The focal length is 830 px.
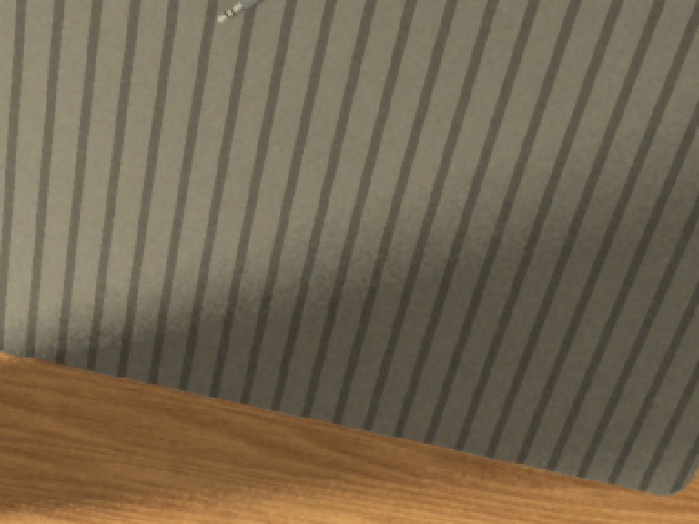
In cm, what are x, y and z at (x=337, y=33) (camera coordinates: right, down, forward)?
(-0.6, -11.0, 41.5)

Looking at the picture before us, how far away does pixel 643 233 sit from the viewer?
45.1cm

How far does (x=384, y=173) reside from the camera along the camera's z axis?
43.9 centimetres

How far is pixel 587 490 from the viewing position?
1.664 feet

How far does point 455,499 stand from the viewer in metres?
0.510

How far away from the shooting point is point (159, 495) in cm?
51.0

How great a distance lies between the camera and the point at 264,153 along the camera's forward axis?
0.435 meters

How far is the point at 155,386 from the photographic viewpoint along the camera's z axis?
483mm

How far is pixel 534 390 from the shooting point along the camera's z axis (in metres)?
0.483

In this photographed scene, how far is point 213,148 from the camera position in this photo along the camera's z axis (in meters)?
0.434

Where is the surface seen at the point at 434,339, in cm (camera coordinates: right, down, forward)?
(4.7, 4.4, 47.2)
